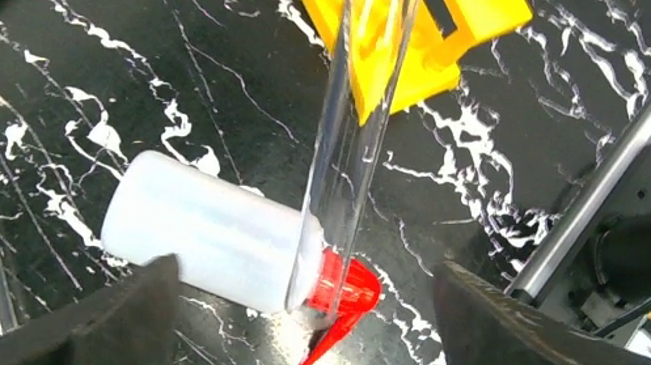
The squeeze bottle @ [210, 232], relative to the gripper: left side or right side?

Left.

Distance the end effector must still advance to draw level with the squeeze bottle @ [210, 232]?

76 millimetres.

